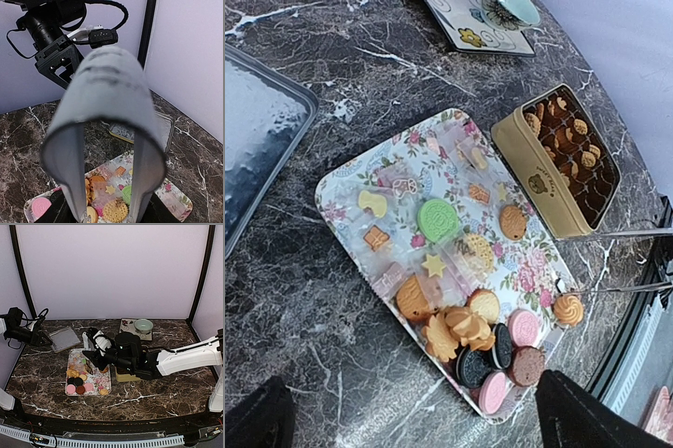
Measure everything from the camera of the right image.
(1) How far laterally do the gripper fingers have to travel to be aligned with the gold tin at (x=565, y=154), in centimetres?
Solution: Around 20.5cm to the right.
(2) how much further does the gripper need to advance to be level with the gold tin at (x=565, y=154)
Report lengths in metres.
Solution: Looks like 0.333m.
